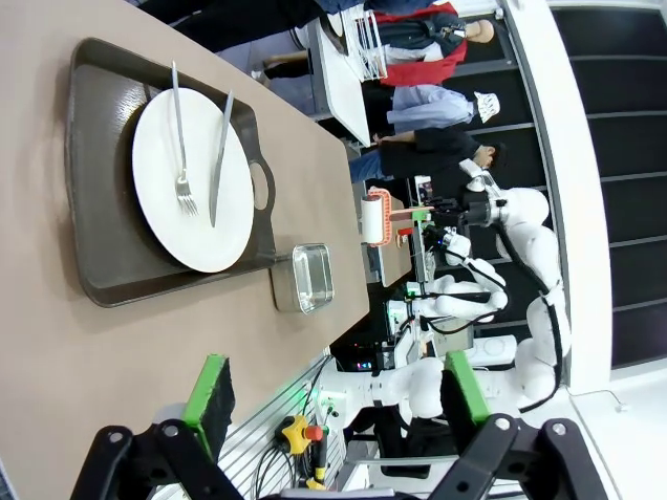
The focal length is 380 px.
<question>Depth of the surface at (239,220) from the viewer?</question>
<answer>1.9 feet</answer>
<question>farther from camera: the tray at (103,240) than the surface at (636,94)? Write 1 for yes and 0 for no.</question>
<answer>0</answer>
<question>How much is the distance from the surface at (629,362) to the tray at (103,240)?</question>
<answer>18.8 feet</answer>
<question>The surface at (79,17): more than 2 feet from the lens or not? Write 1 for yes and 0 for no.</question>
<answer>0</answer>
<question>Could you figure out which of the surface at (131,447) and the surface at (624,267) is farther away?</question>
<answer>The surface at (624,267)</answer>
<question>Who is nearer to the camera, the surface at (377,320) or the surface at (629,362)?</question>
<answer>The surface at (377,320)</answer>
